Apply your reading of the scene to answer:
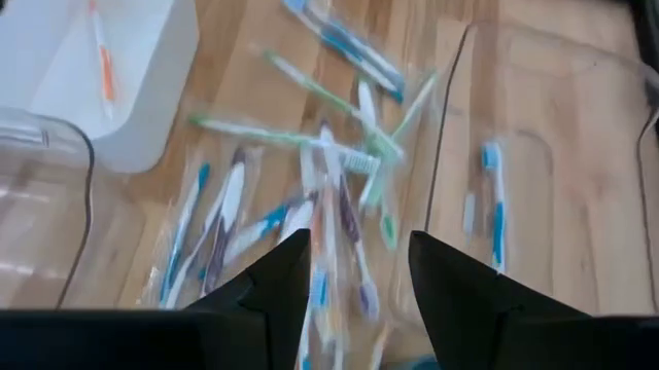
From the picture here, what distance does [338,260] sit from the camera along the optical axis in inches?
11.16

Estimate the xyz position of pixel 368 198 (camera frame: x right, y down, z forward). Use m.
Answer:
(0.034, 0.010, 0.296)

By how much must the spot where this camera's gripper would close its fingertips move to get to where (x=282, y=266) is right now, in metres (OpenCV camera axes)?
(-0.021, 0.000, -0.033)

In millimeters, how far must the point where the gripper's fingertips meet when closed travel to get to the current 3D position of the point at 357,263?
184

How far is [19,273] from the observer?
25.4cm

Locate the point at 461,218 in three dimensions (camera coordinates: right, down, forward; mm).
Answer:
(126, 30, 316)

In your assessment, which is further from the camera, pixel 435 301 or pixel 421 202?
pixel 421 202

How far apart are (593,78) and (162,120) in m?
0.485

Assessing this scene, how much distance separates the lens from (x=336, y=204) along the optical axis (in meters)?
0.296

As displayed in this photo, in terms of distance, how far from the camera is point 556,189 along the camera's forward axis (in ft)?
1.117

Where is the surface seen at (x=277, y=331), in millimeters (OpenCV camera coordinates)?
(-10, 28, 65)

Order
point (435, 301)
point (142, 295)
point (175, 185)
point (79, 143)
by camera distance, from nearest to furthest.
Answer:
point (435, 301) < point (79, 143) < point (142, 295) < point (175, 185)

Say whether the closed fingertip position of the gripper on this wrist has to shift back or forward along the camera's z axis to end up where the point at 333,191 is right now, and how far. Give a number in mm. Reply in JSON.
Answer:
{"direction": "forward", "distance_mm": 189}

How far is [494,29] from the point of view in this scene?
0.409 metres

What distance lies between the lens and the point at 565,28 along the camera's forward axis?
42.6 centimetres

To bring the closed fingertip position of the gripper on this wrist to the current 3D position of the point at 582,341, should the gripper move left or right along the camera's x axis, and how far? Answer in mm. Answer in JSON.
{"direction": "right", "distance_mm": 22}

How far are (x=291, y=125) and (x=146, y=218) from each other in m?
0.153

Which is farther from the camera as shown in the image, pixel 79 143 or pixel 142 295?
pixel 142 295

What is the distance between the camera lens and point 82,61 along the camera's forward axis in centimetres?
31.7

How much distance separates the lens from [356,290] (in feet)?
0.914

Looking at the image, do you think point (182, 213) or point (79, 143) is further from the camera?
point (182, 213)

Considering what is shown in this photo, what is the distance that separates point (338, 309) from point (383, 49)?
0.280 metres

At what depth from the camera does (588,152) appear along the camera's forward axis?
0.362 metres

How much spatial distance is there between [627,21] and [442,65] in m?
0.291

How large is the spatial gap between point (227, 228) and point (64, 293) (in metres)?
0.129

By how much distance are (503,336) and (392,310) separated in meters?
0.234

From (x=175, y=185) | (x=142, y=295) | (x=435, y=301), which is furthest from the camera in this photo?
(x=175, y=185)
